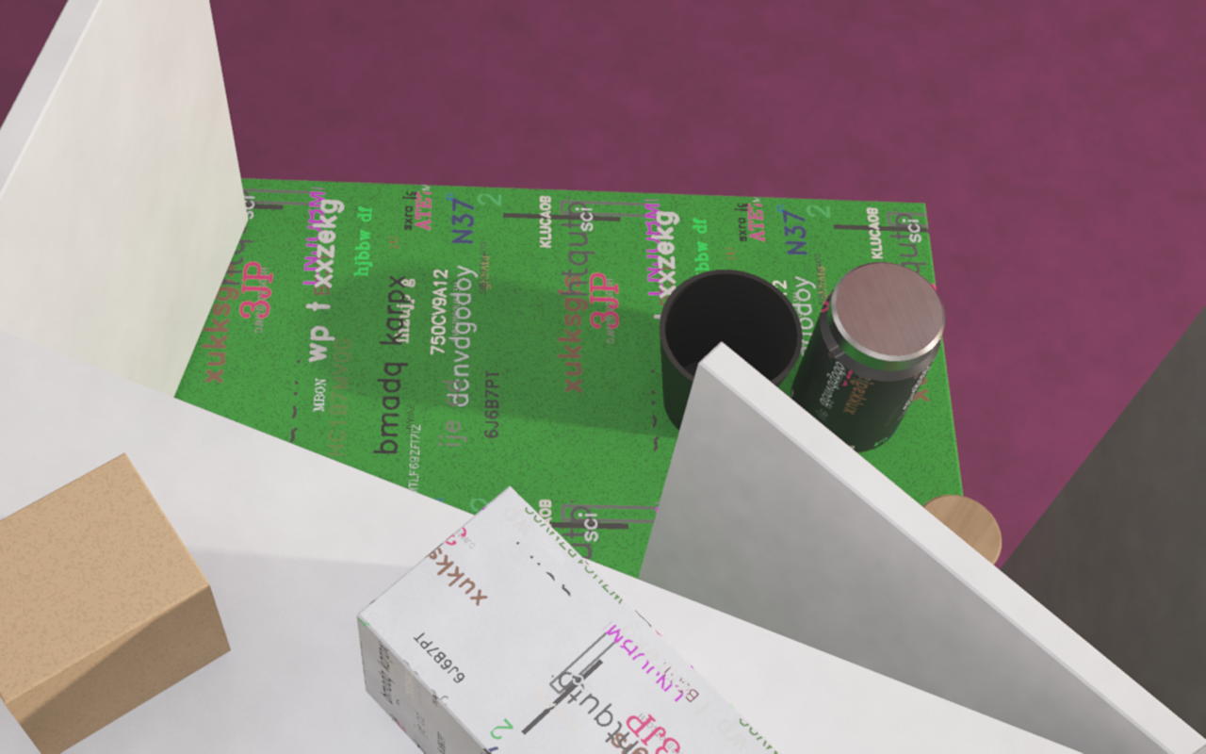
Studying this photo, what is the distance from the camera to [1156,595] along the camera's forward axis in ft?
4.32

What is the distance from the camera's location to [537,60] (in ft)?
6.88

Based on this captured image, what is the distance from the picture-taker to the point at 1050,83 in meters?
2.15

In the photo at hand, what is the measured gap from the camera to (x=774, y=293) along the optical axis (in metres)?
0.96

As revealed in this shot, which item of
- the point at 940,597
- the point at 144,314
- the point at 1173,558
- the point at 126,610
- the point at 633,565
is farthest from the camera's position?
the point at 1173,558

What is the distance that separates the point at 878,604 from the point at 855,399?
0.27 meters

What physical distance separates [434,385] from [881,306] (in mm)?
271

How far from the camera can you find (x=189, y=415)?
635 millimetres

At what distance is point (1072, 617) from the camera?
149.4 cm

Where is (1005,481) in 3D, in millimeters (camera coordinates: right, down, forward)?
(450, 116, 1868)

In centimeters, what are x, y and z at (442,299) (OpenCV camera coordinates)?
(-9.9, -4.8, 103.2)

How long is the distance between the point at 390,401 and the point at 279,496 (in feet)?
1.23

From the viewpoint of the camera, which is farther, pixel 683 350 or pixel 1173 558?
pixel 1173 558

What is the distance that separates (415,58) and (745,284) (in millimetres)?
1211

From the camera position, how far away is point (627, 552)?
3.156 feet

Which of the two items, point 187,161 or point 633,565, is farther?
point 633,565

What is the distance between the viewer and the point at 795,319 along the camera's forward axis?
3.108ft
